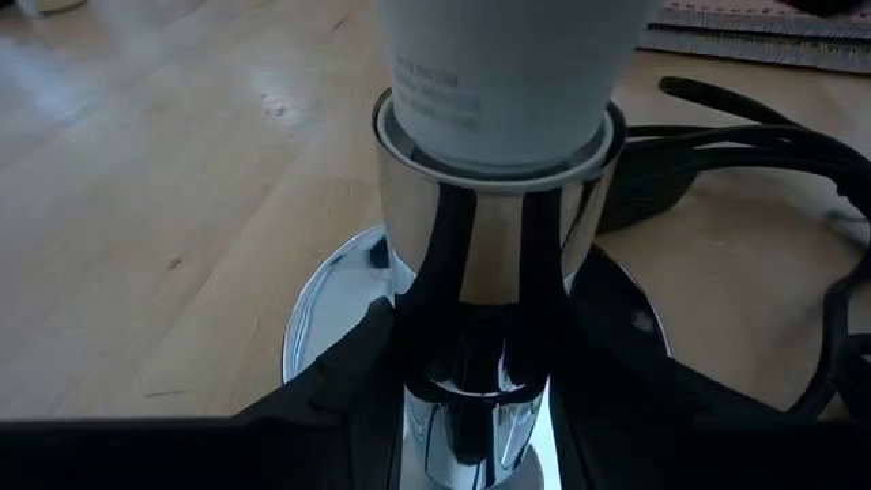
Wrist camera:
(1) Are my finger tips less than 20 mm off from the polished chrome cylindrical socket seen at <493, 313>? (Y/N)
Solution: N
